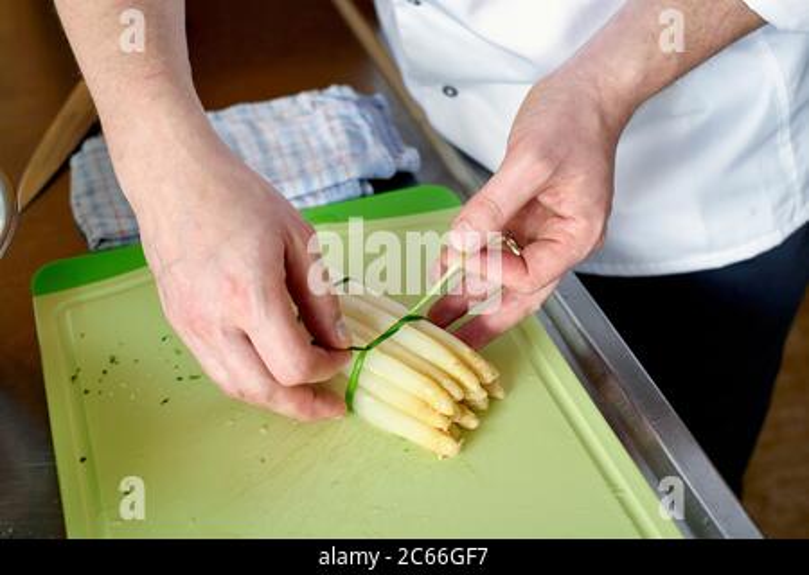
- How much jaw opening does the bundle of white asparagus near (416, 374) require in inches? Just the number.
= 3
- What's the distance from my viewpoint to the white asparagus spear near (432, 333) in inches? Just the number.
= 35
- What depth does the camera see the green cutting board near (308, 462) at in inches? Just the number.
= 33
